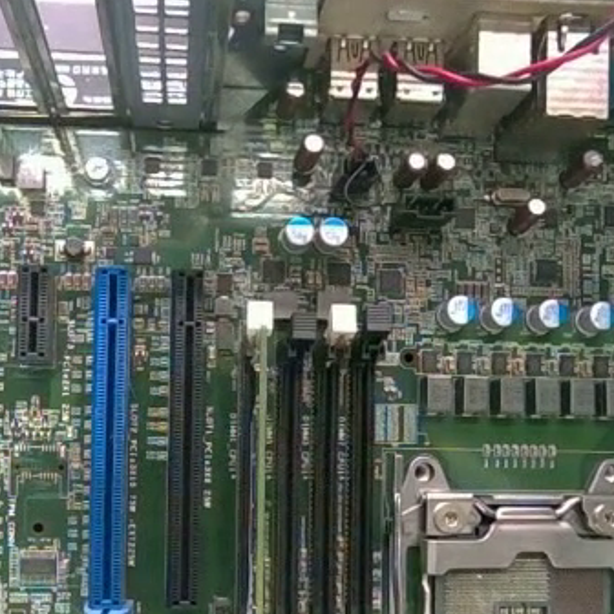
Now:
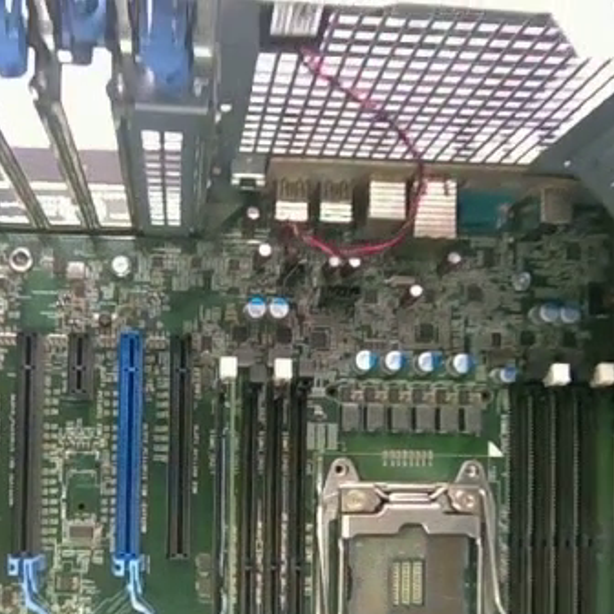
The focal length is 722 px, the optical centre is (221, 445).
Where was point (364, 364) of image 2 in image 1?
[460, 316]
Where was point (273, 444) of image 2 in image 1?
[324, 435]
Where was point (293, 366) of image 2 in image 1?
[358, 315]
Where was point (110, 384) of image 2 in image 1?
[82, 346]
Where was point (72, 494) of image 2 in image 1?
[24, 509]
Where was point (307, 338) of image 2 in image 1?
[373, 280]
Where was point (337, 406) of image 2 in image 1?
[417, 379]
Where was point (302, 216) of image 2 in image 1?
[370, 92]
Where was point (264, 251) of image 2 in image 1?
[312, 145]
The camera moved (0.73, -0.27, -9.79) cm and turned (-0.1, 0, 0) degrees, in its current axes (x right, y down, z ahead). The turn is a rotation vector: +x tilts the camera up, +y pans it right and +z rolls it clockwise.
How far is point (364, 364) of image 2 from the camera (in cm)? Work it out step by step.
In image 1: (460, 316)
Lens distortion: small
With the camera's turn undone = (460, 316) rotated by (0.1, 0, 0) degrees = (460, 315)
Parallax in x = 460 - 364 = 96 px
Pixels from centre = 460 - 221 = 239 px
Depth = (focal length * move right - pixels from centre * move ahead) / parallax = (722 * 0.73 - 239 * (-9.79)) / 96 = (527.06 - (-2339.81)) / 96 = 2866.87 / 96 = 29.9 cm
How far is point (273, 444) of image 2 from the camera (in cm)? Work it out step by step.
In image 1: (324, 435)
Lens distortion: small
With the camera's turn undone = (324, 435) rotated by (0.1, 0, 0) degrees = (324, 434)
Parallax in x = 324 - 273 = 51 px
Pixels from centre = 324 - 221 = 103 px
Depth = (focal length * move right - pixels from centre * move ahead) / parallax = (722 * 0.73 - 103 * (-9.79)) / 51 = (527.06 - (-1008.37)) / 51 = 1535.43 / 51 = 30.1 cm
